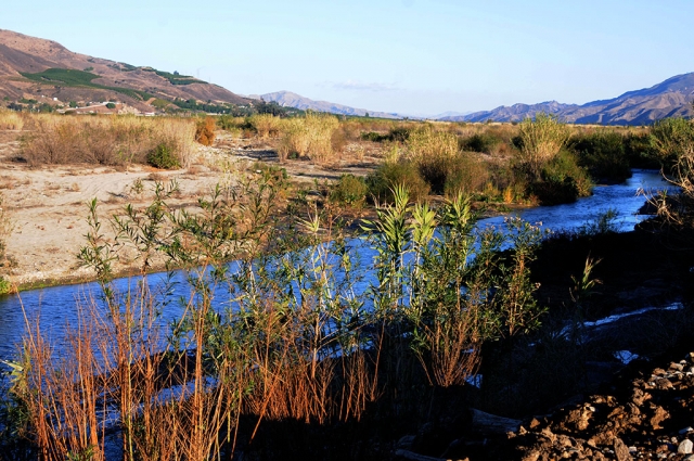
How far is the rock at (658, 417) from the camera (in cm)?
352.7
